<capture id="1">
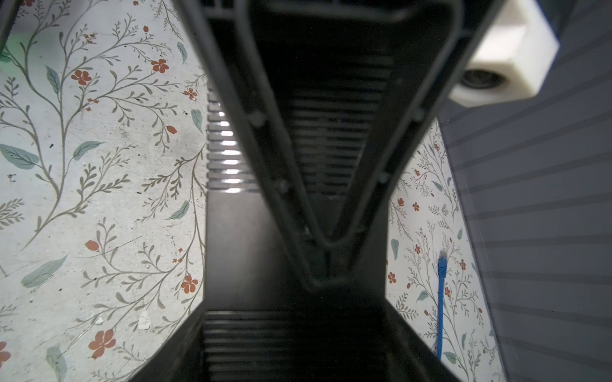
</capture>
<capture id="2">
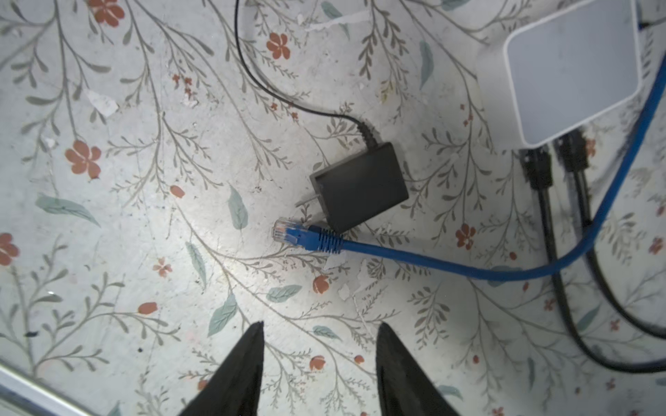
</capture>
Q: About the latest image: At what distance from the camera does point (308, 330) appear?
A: Looks like 16.6 cm.
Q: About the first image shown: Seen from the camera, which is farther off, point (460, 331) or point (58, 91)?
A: Farther: point (460, 331)
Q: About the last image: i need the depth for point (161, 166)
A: 13.6 cm.
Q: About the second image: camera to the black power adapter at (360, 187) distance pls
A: It's roughly 13.4 cm from the lens.
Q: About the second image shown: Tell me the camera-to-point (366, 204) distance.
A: I'd estimate 13.6 cm.
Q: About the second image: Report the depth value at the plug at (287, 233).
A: It's about 14.4 cm away.
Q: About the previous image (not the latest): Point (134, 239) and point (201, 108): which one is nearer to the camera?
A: Point (134, 239) is closer.
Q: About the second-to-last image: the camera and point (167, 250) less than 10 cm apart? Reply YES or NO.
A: NO
